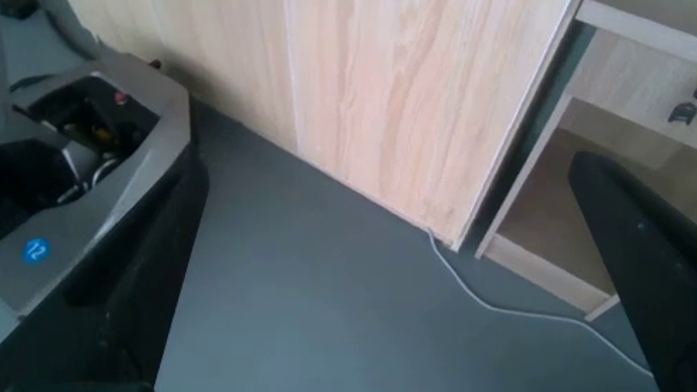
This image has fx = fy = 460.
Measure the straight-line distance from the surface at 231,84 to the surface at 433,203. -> about 53.1 cm
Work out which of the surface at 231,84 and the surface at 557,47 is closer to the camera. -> the surface at 557,47
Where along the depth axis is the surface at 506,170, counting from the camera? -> about 91.2 cm
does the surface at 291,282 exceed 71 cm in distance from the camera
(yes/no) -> yes
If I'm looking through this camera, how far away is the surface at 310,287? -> about 103.2 cm
